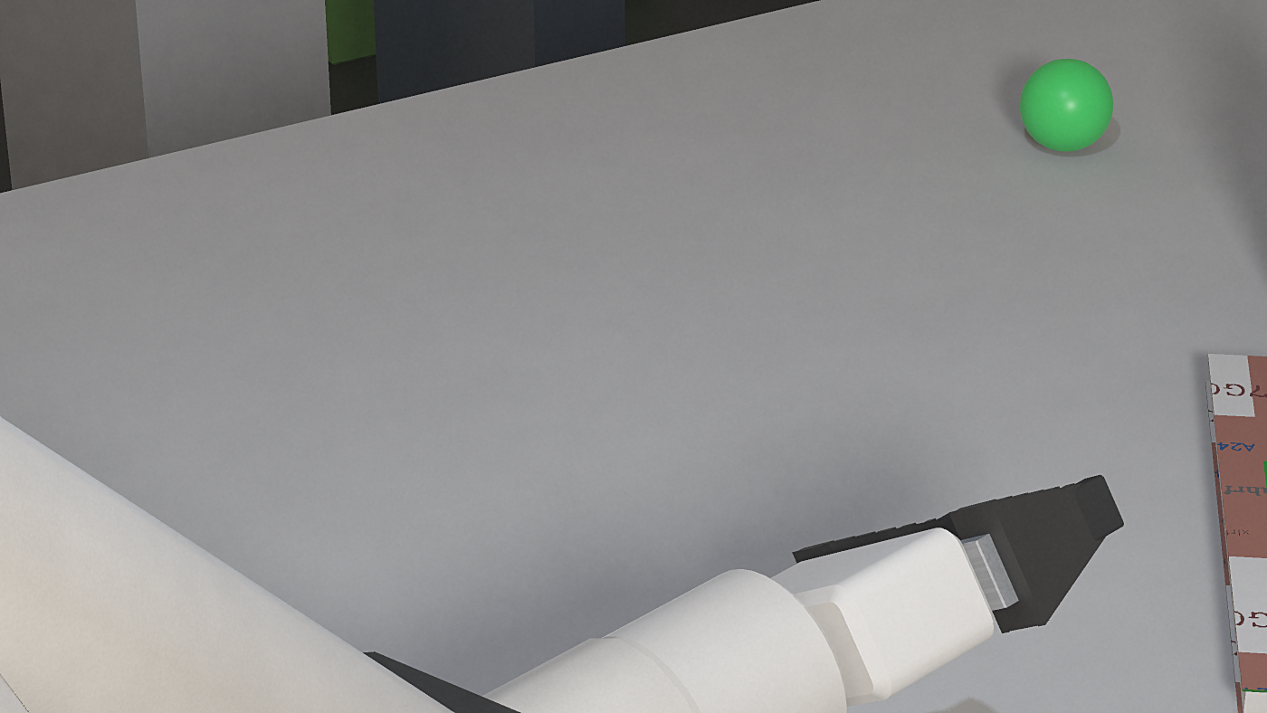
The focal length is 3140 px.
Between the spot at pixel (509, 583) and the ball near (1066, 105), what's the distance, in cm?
~43 cm
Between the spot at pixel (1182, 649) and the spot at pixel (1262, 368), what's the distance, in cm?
~19 cm
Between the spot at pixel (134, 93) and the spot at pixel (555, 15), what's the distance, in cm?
~38 cm
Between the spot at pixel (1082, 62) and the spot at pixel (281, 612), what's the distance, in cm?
~82 cm
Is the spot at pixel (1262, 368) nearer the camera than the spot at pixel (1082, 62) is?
yes
